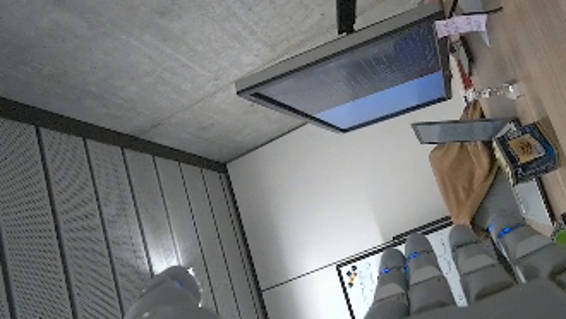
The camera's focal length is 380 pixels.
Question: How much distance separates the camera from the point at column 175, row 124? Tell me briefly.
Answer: 7 feet or so.

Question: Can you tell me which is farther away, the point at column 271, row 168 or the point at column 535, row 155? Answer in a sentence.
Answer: The point at column 271, row 168 is farther.

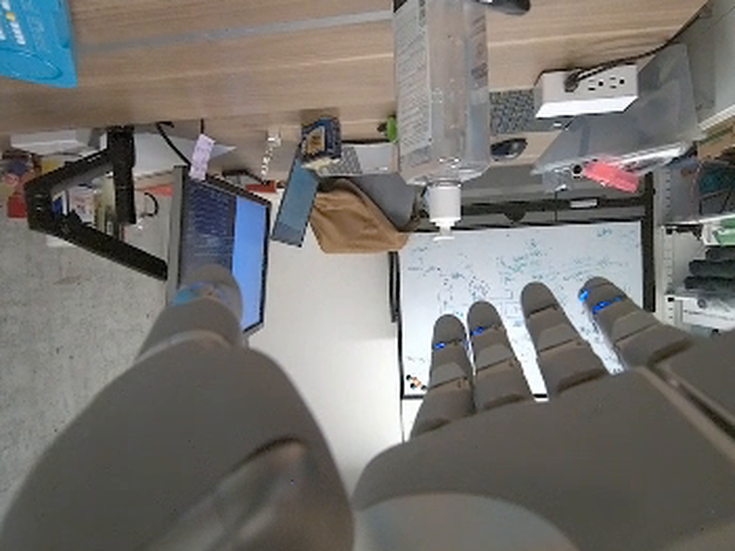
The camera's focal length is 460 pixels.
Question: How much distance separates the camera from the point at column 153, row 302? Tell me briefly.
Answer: 6 feet or so.

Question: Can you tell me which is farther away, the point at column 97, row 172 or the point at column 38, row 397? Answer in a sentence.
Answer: The point at column 38, row 397 is farther.

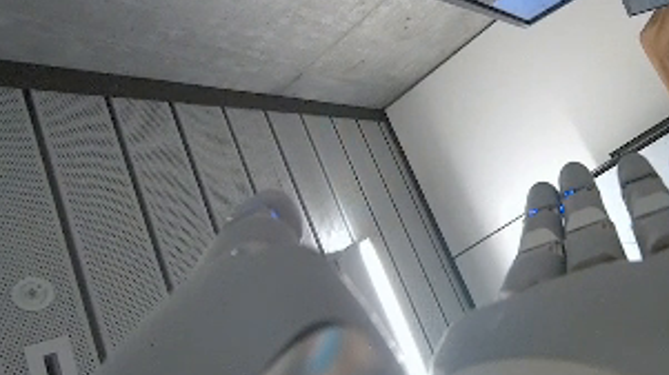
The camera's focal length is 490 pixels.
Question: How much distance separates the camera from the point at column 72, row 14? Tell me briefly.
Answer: 5 feet or so.

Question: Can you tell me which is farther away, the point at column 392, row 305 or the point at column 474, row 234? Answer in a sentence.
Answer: The point at column 474, row 234 is farther.

